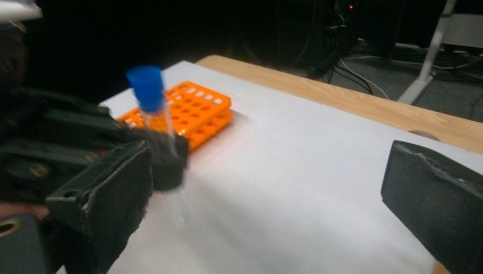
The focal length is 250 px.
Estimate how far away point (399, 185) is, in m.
0.079
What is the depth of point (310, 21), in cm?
142.5
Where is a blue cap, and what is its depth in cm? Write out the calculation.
Pixel: (142, 75)
Edge pixels: (134, 94), (162, 81)
Size in the image = √((162 − 134)² + (94 − 81)²) = 31 px
Physical size ≈ 1.4 cm
Depth = focal length × physical size / size in the image = 250 × 1.4 / 31 = 11.3 cm
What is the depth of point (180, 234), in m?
0.274
